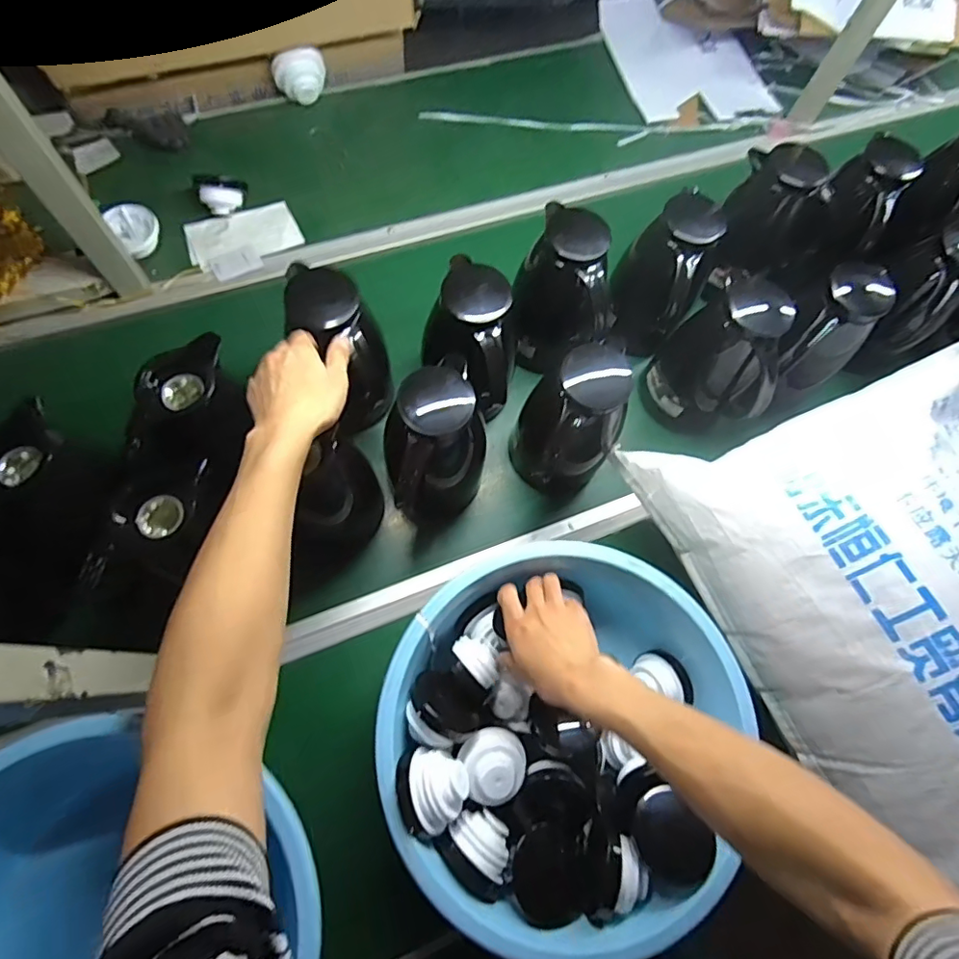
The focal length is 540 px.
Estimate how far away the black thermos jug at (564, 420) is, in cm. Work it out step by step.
Edges: (617, 349), (527, 485)
Real size ≈ 20.3 cm
Apparent size = √((617 − 527)² + (485 − 349)²) = 163 px
Distance = focal length × real size / apparent size = 540 × 20.3 / 163 = 67.3 cm
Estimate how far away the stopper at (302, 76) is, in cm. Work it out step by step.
Edges: (301, 47), (300, 105)
Real size ≈ 10.0 cm
Apparent size = √((301 − 300)² + (105 − 47)²) = 58 px
Distance = focal length × real size / apparent size = 540 × 10.0 / 58 = 93.1 cm
